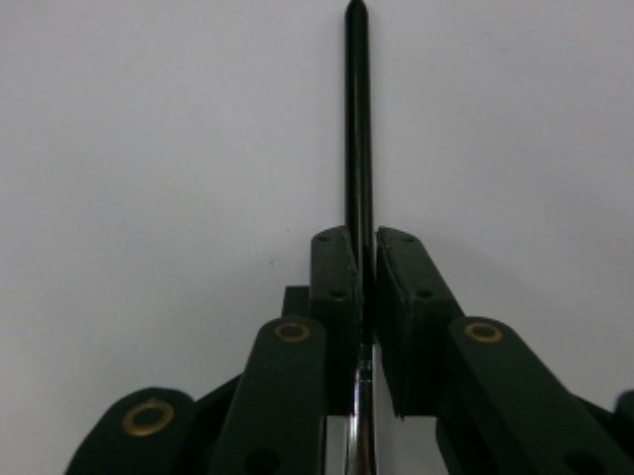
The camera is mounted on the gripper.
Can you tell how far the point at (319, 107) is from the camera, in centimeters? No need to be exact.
Depth: 13 centimeters.
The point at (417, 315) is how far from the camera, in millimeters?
It's about 69 millimeters away.
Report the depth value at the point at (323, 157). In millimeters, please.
Roughly 122 millimeters from the viewpoint.
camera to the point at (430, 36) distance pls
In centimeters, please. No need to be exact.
The depth is 13 centimeters.
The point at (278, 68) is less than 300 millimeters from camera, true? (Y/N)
Y
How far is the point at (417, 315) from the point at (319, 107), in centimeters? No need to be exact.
My estimate is 8 centimeters.
